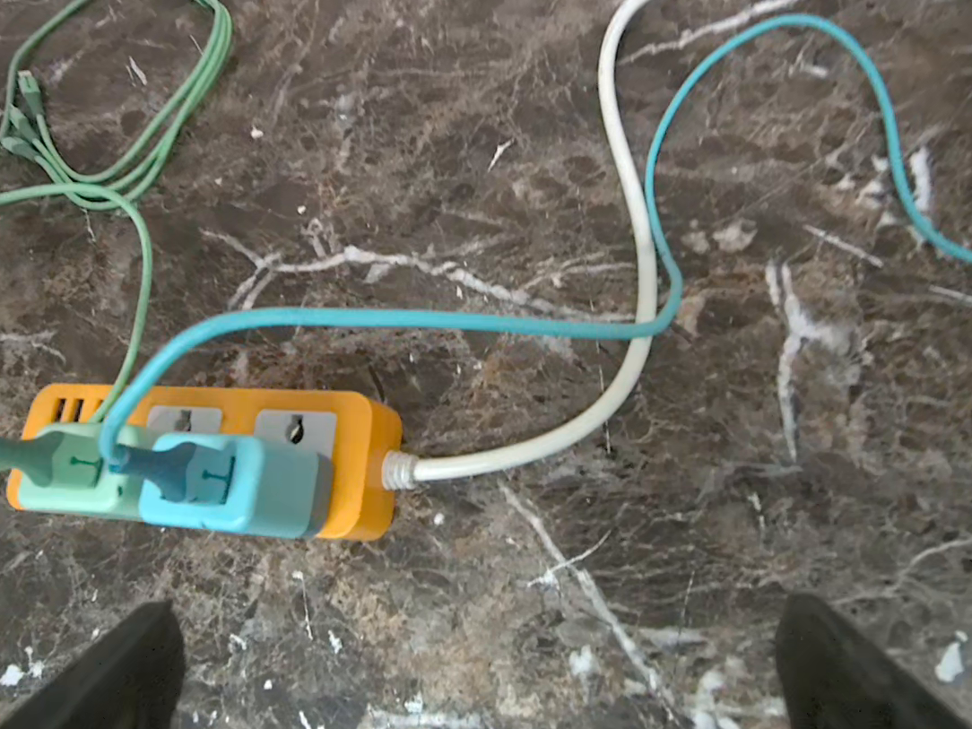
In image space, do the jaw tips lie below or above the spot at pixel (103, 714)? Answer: In the photo, the jaw tips are above the spot at pixel (103, 714).
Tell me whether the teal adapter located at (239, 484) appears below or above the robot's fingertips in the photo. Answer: In the photo, the teal adapter located at (239, 484) is above the robot's fingertips.
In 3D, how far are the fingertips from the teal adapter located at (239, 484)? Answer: The teal adapter located at (239, 484) is 10.5 cm away.
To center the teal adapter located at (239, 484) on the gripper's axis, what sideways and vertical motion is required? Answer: The alignment correction needed for the teal adapter located at (239, 484) in the gripper's frame is 6.8 cm to the left and 3.9 cm down.
